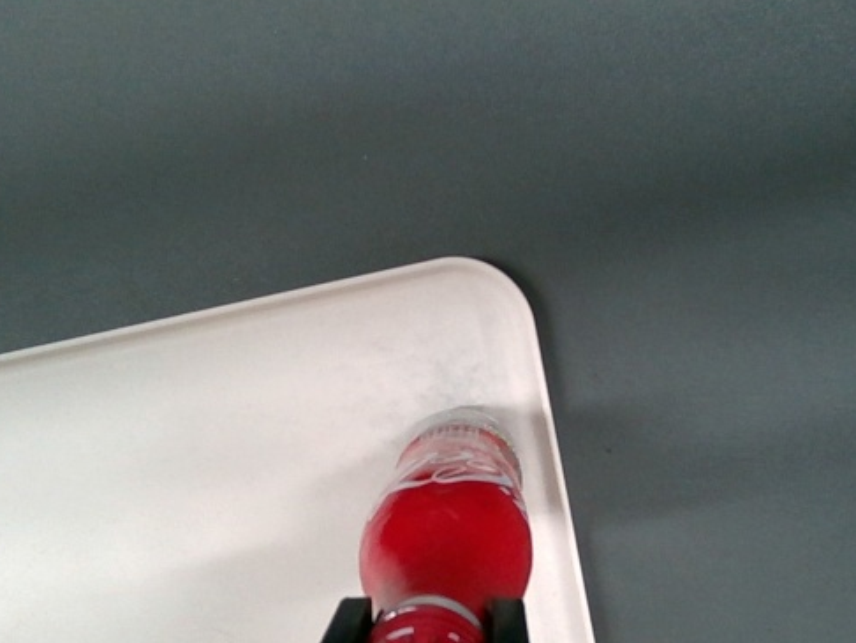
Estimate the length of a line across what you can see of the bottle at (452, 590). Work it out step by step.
Actual size ≈ 4.3 cm
Edges: (364, 588), (522, 593)
Size in the image = √((522 - 364)² + (593 - 588)²) = 158 px
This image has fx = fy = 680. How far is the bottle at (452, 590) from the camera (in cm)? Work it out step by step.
Distance from the camera = focal length × actual size / size in the image = 680 × 4.3 / 158 = 18.5 cm
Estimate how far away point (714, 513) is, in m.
0.31
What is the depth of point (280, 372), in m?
0.31
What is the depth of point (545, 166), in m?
0.29
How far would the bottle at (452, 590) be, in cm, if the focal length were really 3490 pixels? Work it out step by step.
Distance from the camera = focal length × actual size / size in the image = 3490 × 4.3 / 158 = 95.0 cm
